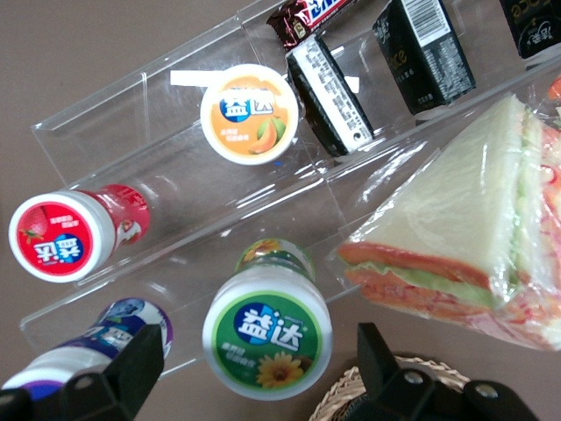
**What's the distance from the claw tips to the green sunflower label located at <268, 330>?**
18 millimeters

